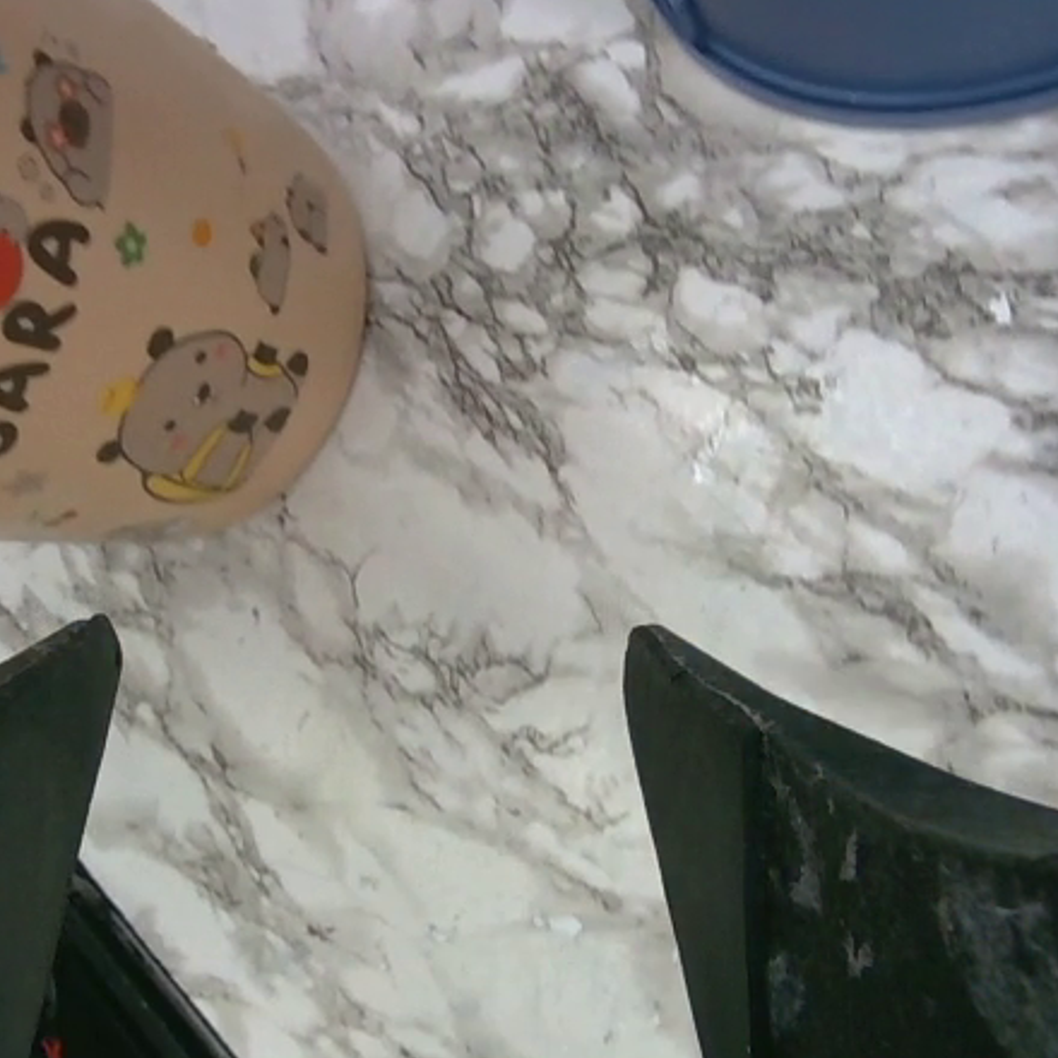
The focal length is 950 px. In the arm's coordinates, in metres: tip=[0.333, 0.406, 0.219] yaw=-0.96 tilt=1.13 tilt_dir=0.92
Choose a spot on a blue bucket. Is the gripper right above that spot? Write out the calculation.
Blue bucket: at (845, 30)
Where the gripper would land: (717, 664)
Offset right in the image ≈ 0.062 m
Offset up in the image ≈ 0.186 m
Image right, in the arm's axes = (cos(yaw), sin(yaw)) = (cos(-0.96), sin(-0.96)) = (0.574, -0.819)
Image up, in the arm's axes = (-sin(yaw), cos(yaw)) = (0.819, 0.574)
Move = offset right × image right + offset up × image up = 0.062 × (0.574, -0.819) + 0.186 × (0.819, 0.574) = (0.188, 0.056) m
Target = tip + move = (0.333, 0.406) + (0.188, 0.056) = (0.521, 0.462) m
Distance to move = √(0.188² + 0.056²) = 0.196 m
Lined up (within 0.02 m)? 0.196 ≥ 0.02, so no
